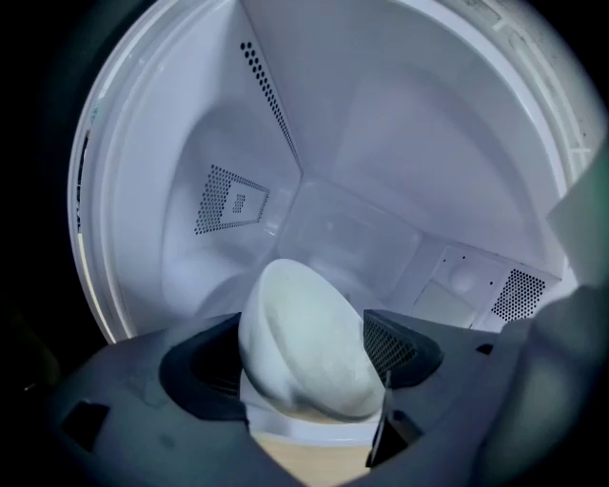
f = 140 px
Operator: What is the depth value of the point at (x=337, y=268) in inches?
Robot: 11.2 in
Operator: Depth estimate for the point at (x=369, y=339), please. Report lengths in inches.
Robot: 3.0 in
Operator: What is the distance between the camera and the point at (x=432, y=273) in inches?
Robot: 7.7 in
Operator: Camera distance of the point at (x=412, y=304) in inches?
Robot: 8.2 in
Operator: How far is the point at (x=398, y=294) from the point at (x=337, y=268) in inches?
Robot: 5.3 in
Operator: How much distance separates the camera from the point at (x=383, y=212) in inches?
Robot: 10.0 in
Operator: Who's closer to the camera, the point at (x=398, y=294) or the point at (x=439, y=252)?
Robot: the point at (x=439, y=252)
